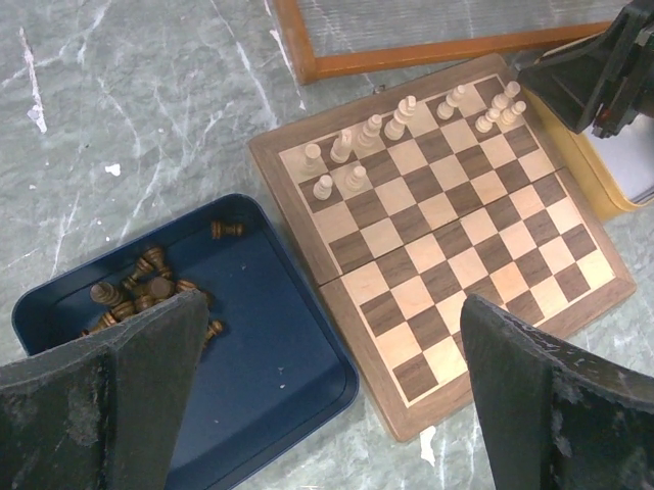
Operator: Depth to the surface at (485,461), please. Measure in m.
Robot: Depth: 0.382 m.
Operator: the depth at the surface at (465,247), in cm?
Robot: I'd estimate 40.0 cm.
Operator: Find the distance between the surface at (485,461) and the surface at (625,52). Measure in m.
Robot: About 0.343 m, straight-line.
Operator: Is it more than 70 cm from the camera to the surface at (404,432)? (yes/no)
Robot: no
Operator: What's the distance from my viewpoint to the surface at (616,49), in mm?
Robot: 290 mm or so.
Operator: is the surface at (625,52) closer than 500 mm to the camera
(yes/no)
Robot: yes
